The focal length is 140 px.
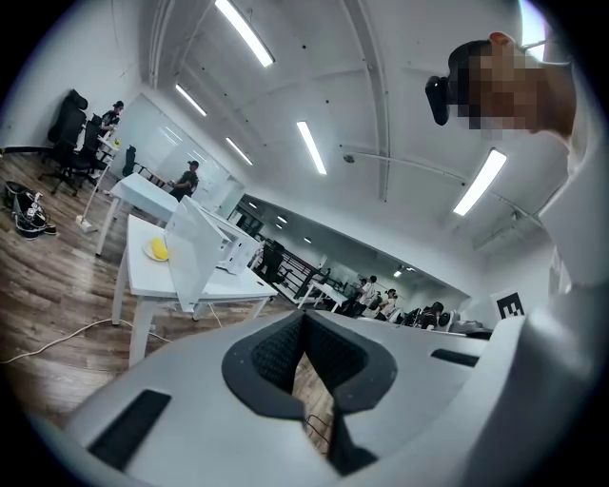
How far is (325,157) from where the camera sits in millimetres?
3488

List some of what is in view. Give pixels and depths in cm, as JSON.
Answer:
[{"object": "open door", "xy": [195, 256], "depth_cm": 37.4}]

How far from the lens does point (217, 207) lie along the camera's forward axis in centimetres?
504.7

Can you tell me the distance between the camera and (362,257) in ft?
16.36

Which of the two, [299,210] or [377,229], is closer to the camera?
[377,229]

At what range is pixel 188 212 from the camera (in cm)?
51.2

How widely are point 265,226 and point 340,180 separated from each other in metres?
3.57

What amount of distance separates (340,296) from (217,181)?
5.66 meters

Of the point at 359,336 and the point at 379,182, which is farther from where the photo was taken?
the point at 379,182

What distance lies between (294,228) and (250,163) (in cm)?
290.1

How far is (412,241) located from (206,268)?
3.83 meters

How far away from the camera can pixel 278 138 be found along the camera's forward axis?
3.77 meters

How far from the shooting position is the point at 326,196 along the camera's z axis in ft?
13.38

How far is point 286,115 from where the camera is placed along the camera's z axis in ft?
9.15

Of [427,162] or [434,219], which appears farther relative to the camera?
[434,219]

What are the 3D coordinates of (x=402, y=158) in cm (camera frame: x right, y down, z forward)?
(183.9, -155.9, 215.8)

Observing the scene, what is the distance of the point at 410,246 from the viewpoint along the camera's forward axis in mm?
2909

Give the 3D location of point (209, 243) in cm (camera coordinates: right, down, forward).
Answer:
(-25.9, 0.7, 35.6)
